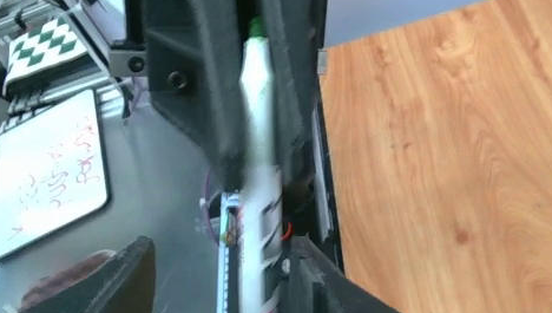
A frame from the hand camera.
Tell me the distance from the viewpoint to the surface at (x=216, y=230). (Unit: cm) 59.0
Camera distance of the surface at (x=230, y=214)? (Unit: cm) 59.6
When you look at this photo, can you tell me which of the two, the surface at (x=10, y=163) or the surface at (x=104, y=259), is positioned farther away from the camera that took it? surface at (x=10, y=163)
